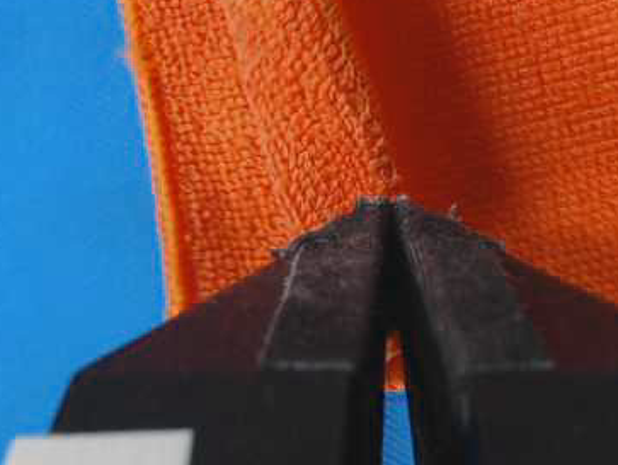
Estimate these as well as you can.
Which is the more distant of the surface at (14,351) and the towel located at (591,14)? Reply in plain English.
Looks like the surface at (14,351).
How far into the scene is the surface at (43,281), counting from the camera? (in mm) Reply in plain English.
Around 224 mm.
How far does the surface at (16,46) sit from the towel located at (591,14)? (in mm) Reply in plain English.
roughly 117 mm
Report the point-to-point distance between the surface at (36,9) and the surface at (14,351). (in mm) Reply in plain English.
Approximately 70 mm.
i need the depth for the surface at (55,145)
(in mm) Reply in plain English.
225 mm or so.
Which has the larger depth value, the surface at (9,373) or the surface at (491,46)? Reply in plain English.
The surface at (9,373) sits farther back.
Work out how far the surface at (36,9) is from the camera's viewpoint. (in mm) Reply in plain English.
Depth: 228 mm.
